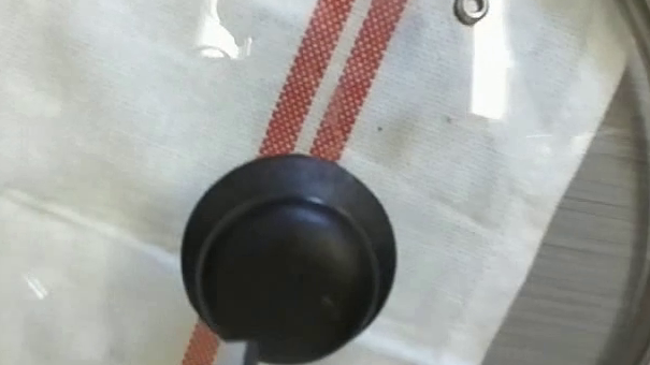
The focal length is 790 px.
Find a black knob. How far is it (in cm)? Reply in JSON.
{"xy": [290, 256], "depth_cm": 19.4}
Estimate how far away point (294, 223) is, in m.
0.192
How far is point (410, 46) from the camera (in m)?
0.236
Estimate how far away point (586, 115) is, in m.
0.244
